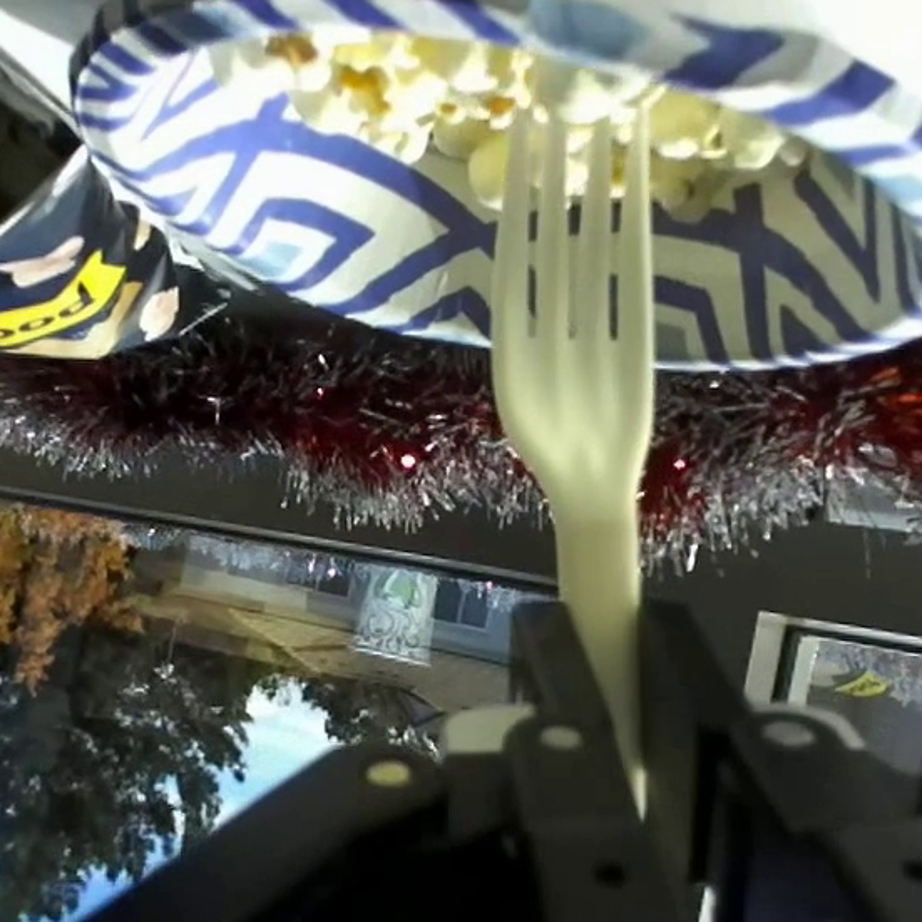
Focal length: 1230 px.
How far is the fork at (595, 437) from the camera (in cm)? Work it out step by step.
True span ≈ 1.9 cm
Edge pixels: (509, 439), (649, 436)
Apparent span = √((649 − 509)² + (439 − 436)²) = 140 px
Distance from the camera = focal length × true span / apparent span = 1230 × 1.9 / 140 = 16.7 cm
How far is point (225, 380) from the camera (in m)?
0.493
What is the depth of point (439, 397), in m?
0.426
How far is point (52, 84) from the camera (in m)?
0.285
